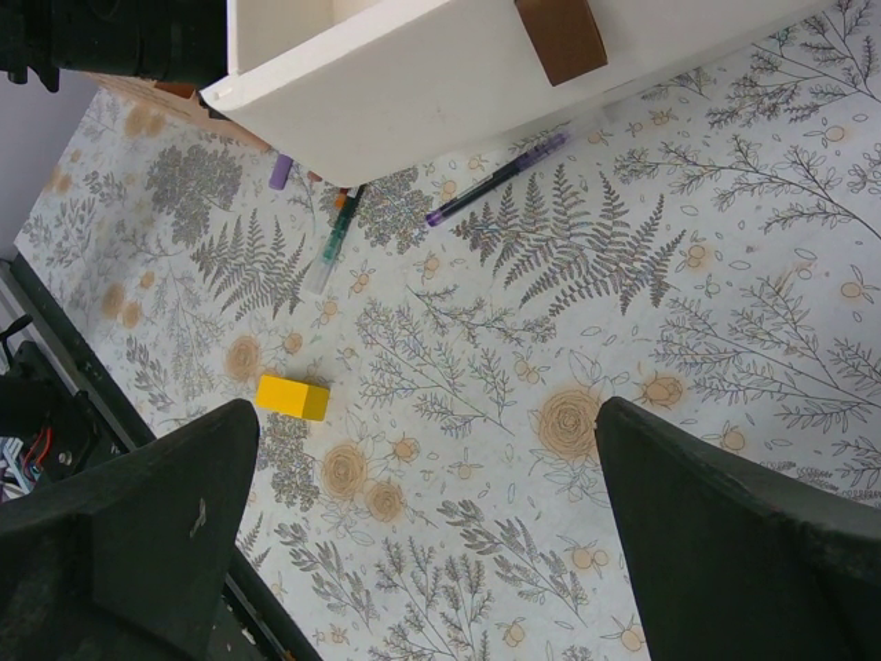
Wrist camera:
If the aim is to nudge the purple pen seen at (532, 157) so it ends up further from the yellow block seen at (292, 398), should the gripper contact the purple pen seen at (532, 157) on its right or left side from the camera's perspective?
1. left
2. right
1.

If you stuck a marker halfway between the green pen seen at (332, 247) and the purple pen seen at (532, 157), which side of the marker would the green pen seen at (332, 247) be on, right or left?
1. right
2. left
2.

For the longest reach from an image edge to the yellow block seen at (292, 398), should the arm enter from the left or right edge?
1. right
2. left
1.

